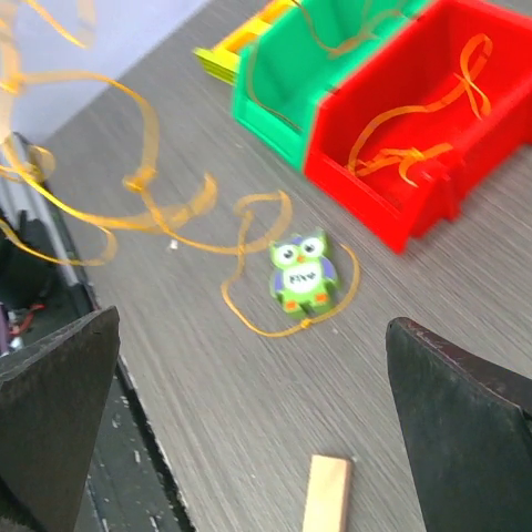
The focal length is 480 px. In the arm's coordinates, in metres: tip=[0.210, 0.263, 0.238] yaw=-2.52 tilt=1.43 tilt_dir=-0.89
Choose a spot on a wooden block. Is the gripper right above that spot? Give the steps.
Wooden block: at (330, 470)
Spot straight below the gripper: (384, 446)
Offset right in the picture ≈ -0.035 m
Offset up in the picture ≈ -0.016 m
Picture right, in the arm's axes = (cos(yaw), sin(yaw)) = (cos(-2.52), sin(-2.52)) = (-0.813, -0.582)
Picture up, in the arm's axes = (-sin(yaw), cos(yaw)) = (0.582, -0.813)
Move = offset right * picture right + offset up * picture up = -0.035 * (-0.813, -0.582) + (-0.016) * (0.582, -0.813) = (0.019, 0.033) m
Goal = tip + move = (0.210, 0.263) + (0.019, 0.033) = (0.229, 0.296) m
Distance to move = sqrt(0.019^2 + 0.033^2) = 0.038 m
Lined up (within 0.02 m)? 0.038 >= 0.02, so no
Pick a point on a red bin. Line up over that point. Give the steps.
Red bin: at (463, 71)
Spot straight below the gripper: (384, 446)
Offset right in the picture ≈ 0.112 m
Offset up in the picture ≈ 0.292 m
Picture right, in the arm's axes = (cos(yaw), sin(yaw)) = (cos(-2.52), sin(-2.52)) = (-0.813, -0.582)
Picture up, in the arm's axes = (-sin(yaw), cos(yaw)) = (0.582, -0.813)
Move = offset right * picture right + offset up * picture up = 0.112 * (-0.813, -0.582) + 0.292 * (0.582, -0.813) = (0.079, -0.303) m
Goal = tip + move = (0.210, 0.263) + (0.079, -0.303) = (0.289, -0.040) m
Distance to move = sqrt(0.079^2 + (-0.303)^2) = 0.313 m
Already lined up (within 0.02 m)? 0.313 >= 0.02, so no
